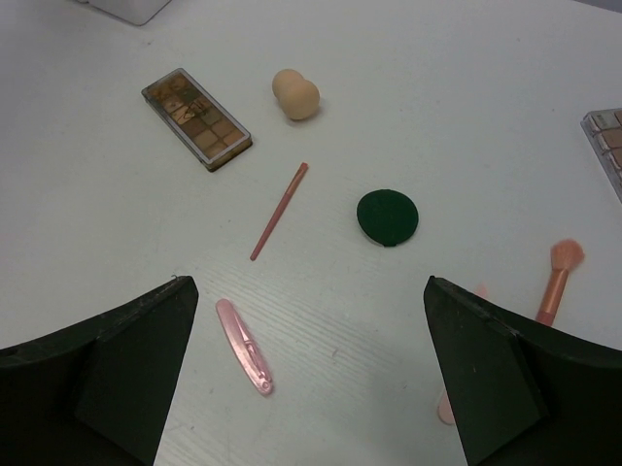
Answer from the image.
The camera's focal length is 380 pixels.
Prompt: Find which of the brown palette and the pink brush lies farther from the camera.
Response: The brown palette is the farther one.

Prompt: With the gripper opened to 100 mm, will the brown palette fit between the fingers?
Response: Yes.

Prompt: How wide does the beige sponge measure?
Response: Maybe 38 mm.

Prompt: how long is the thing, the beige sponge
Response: It comes to about 53 mm.

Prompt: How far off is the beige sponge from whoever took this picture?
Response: About 351 mm from the camera.

